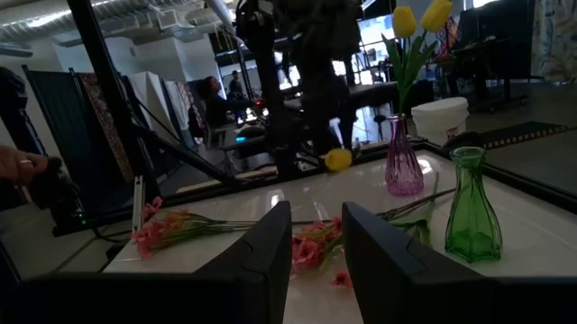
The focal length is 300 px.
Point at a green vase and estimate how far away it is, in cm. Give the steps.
Location: (473, 239)
Endpoints: (473, 148), (473, 261)
Apparent span = 261 − 148 = 113 px
Physical span ≈ 13.3 cm
Depth = focal length × physical span ÷ apparent span = 300 × 13.3 ÷ 113 = 35.3 cm
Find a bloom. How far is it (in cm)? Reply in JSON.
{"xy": [339, 157], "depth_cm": 46.8}
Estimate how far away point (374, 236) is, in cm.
7.7
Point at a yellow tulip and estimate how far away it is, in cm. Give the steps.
Location: (403, 18)
Endpoints: (392, 23), (414, 20)
Apparent span = √((414 − 392)² + (23 − 20)²) = 22 px
Physical span ≈ 3.3 cm
Depth = focal length × physical span ÷ apparent span = 300 × 3.3 ÷ 22 = 45.0 cm
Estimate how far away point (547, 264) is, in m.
0.316
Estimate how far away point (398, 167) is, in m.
0.537
